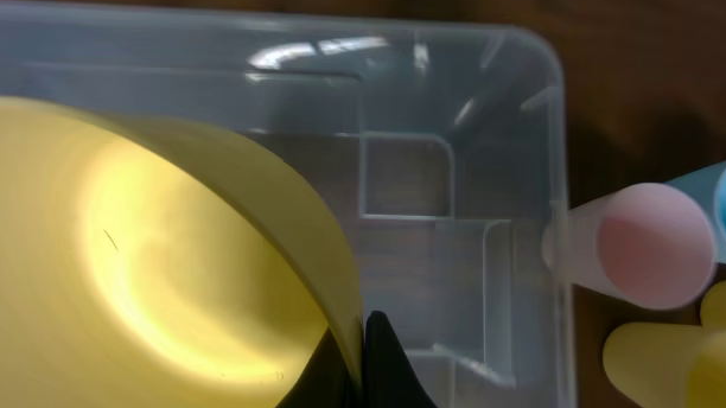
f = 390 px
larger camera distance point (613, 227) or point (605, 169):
Point (605, 169).
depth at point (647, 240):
24 centimetres.
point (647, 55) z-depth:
34 centimetres.
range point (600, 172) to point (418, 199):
16 centimetres.
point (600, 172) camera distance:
33 centimetres.
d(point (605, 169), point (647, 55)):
11 centimetres.
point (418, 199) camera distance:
31 centimetres.
